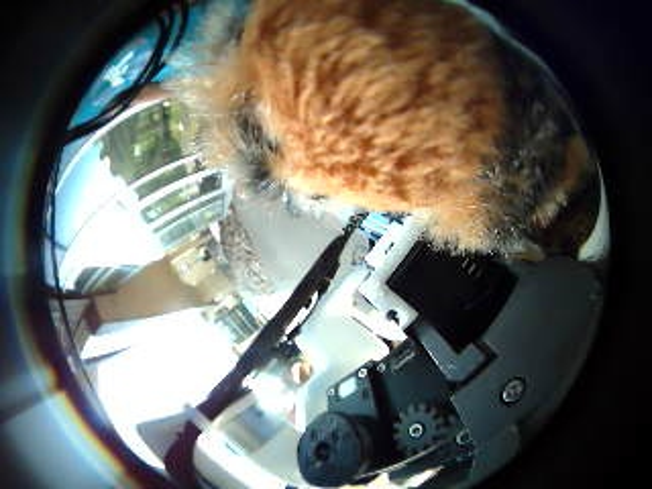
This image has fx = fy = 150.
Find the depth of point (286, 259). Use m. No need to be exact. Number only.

3.1

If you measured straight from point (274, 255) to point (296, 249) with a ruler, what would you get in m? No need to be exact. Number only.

1.1

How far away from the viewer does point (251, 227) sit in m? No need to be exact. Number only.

3.5

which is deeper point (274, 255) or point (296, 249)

point (274, 255)

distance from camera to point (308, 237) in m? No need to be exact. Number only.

2.1

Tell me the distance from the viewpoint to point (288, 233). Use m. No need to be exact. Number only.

2.5

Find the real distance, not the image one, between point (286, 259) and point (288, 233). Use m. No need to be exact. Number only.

0.8

